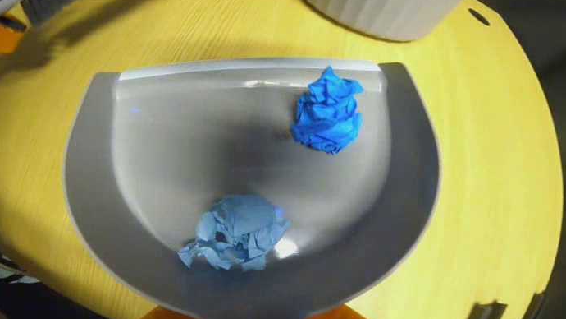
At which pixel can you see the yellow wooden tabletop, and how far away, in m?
(461, 191), 0.176 m

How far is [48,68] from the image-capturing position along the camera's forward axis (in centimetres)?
17.1

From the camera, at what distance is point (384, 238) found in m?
0.124

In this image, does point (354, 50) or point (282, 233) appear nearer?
point (282, 233)

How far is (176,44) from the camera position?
19.0 centimetres

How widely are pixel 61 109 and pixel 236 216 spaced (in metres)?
0.185

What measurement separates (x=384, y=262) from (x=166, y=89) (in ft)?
0.561

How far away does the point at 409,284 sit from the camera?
15.0 centimetres

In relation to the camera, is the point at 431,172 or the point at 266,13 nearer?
the point at 431,172

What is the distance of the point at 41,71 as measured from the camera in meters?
0.169

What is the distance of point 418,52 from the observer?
0.216 metres

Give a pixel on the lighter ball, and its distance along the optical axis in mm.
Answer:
(235,233), 128 mm

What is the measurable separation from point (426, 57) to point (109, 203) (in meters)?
0.297

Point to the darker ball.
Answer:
(327, 109)

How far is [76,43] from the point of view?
184 mm

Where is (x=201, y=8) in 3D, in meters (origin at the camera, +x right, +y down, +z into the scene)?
(-0.073, -0.168, 0.207)

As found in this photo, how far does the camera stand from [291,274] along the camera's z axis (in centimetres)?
12.5

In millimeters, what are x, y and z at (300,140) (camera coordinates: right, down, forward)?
(11, -13, 156)

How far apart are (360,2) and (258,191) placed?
185mm
